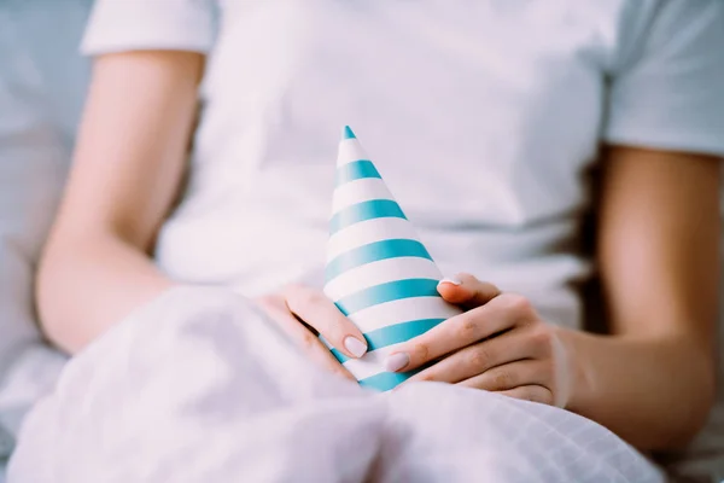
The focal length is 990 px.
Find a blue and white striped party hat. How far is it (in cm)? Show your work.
Pixel: (378, 267)
Edge pixels: (346, 127), (400, 380)
Size in the image = sqrt((400 - 346)^2 + (380 - 127)^2) = 259 px
Physical size: about 15.0 cm
Distance = focal length * physical size / size in the image = 990 * 15.0 / 259 = 57.3 cm
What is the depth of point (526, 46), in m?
0.80
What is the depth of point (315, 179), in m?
0.80
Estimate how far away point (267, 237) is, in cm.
78.3
